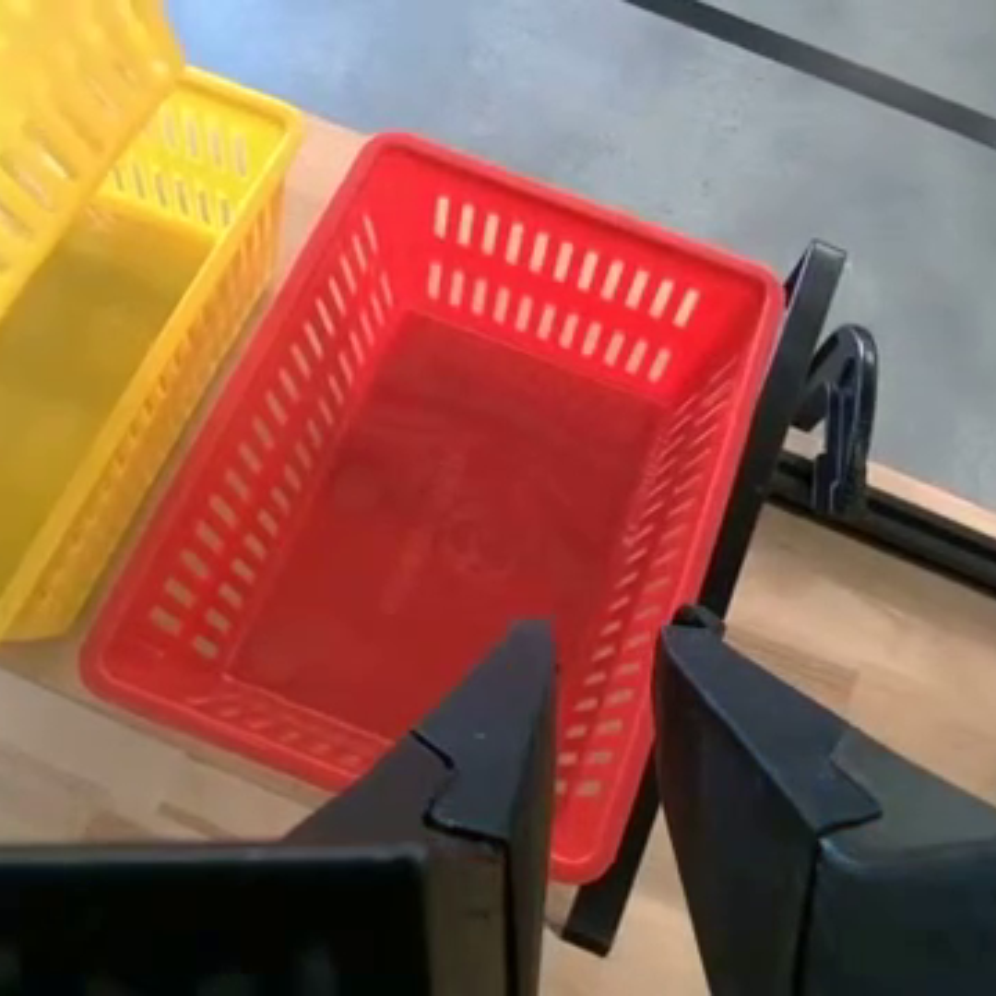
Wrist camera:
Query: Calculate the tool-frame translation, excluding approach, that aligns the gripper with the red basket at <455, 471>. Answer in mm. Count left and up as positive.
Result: 30, -27
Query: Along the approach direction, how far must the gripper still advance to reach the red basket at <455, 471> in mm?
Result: 149
